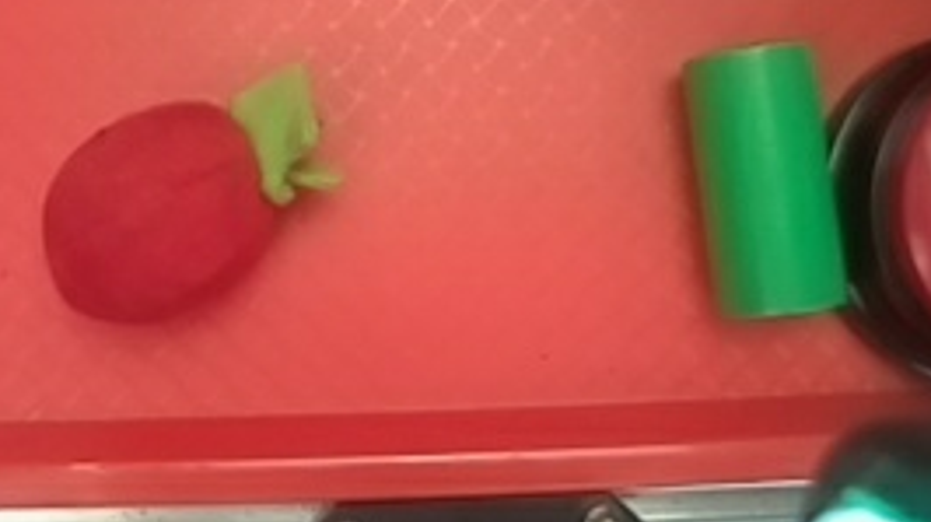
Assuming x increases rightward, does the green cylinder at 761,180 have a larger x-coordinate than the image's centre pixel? Yes
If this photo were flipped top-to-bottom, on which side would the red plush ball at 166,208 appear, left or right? Left
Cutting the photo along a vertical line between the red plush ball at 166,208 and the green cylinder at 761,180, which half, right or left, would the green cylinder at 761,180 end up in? Right
